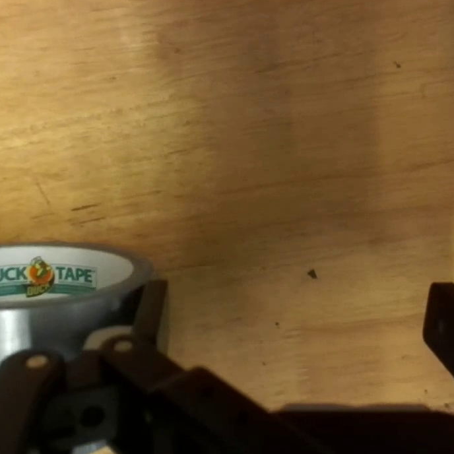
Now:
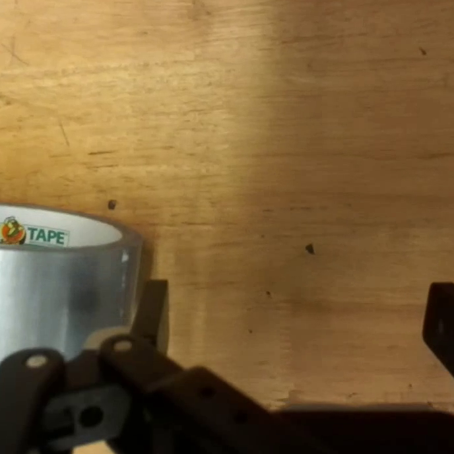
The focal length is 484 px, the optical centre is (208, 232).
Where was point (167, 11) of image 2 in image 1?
[134, 53]
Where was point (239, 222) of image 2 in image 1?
[237, 258]
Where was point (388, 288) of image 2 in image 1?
[392, 300]
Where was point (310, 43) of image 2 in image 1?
[285, 70]
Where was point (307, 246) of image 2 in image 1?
[309, 271]
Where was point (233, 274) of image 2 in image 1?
[238, 310]
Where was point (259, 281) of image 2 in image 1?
[264, 313]
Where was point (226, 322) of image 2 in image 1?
[237, 358]
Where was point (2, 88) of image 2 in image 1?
out of view
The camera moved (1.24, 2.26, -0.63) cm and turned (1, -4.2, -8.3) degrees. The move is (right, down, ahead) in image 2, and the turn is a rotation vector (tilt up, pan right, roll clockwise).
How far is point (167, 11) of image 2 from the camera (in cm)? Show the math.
Match in image 1: (134, 53)
Lens distortion: small
Corrected for the turn = (134, 53) rotated by (-1, 4.2, 8.3) degrees = (196, 58)
Shift in y = 58 - 11 = 47 px
Pixels from centre = 58 - 232 = -174 px
Depth = (focal length · move down - pixels from centre · move ahead) / shift = (484 · 2.26 - (-174) · (-0.63)) / 47 = (1093.84 - 109.62) / 47 = 984.22 / 47 = 20.9 cm
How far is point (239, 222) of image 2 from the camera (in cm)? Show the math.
Match in image 1: (237, 258)
Lens distortion: small
Corrected for the turn = (237, 258) rotated by (-1, 4.2, 8.3) degrees = (268, 273)
Shift in y = 273 - 222 = 51 px
Pixels from centre = 273 - 232 = 41 px
Depth = (focal length · move down - pixels from centre · move ahead) / shift = (484 · 2.26 - 41 · (-0.63)) / 51 = (1093.84 - (-25.83)) / 51 = 1119.67 / 51 = 22.0 cm
